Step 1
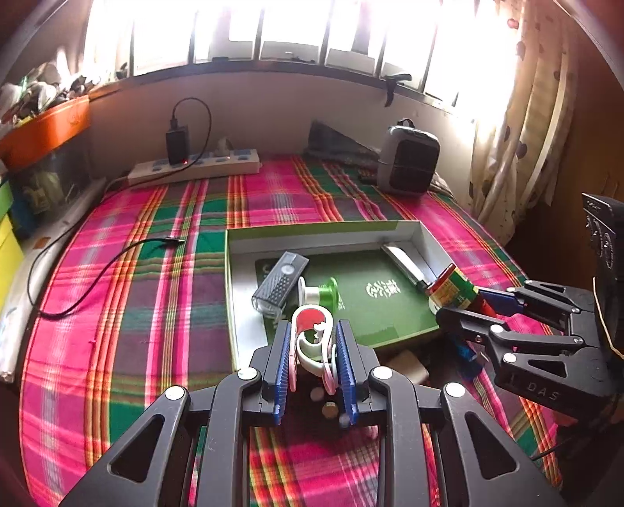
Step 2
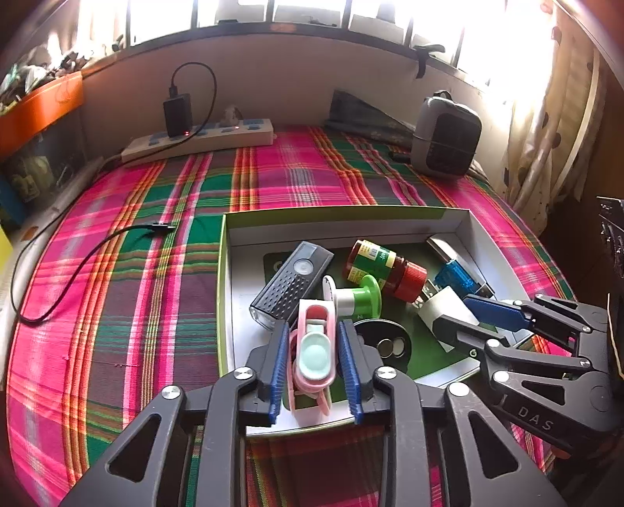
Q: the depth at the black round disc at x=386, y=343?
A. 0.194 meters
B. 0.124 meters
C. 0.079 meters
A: B.
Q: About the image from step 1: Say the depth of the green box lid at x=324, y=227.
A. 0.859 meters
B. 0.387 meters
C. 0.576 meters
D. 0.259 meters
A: D.
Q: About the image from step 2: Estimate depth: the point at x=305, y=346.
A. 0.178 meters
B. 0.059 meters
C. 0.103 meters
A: C.
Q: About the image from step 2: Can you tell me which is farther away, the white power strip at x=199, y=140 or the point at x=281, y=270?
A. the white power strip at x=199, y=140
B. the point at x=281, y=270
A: A.
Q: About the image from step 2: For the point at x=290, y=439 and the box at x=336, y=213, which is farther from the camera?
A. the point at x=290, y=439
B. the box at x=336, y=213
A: B.
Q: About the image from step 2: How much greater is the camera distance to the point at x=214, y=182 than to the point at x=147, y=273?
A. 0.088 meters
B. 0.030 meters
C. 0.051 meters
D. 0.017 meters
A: A.
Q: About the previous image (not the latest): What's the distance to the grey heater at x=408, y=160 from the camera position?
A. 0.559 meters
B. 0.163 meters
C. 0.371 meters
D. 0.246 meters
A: C.
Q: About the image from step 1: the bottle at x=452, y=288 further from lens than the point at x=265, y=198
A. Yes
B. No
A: B.
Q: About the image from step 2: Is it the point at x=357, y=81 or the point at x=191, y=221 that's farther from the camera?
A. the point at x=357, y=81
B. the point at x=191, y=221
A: A.
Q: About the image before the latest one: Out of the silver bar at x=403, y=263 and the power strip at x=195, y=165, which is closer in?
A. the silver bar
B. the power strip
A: A.
